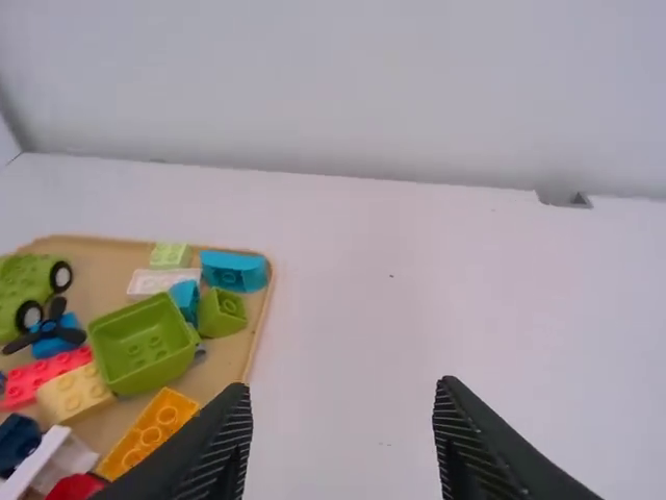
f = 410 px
1. In the image, which direction should the red brick at (47, 376) be nudged to increase its distance from the orange studded brick at (157, 427), right or left? Answer in JSON.
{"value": "left"}
2. If the photo were cut along a vertical line running between the orange studded brick at (157, 427) and the red brick at (47, 376), which piece would hold the red brick at (47, 376), the left or right one? Answer in JSON.
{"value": "left"}
3. Which side of the pale yellow brick at (76, 394) is its near side to the gripper, right or left, as the camera sees it? Answer in JSON.
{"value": "right"}
4. Suppose a robot drags the pale yellow brick at (76, 394) a little to the left. Relative to the image, is that away from the centre or toward the centre? Answer in JSON.
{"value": "away from the centre"}
5. Stitching this image onto the left end of a panorama, would the green hollow block at (144, 345) sit nearer the stitch line than the far edge? Answer in JSON.
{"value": "no"}
6. Which of the green hollow block at (144, 345) or the orange studded brick at (157, 427) would a wiper moving upward from the image's bottom border reach sooner? Answer in JSON.
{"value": "the orange studded brick"}
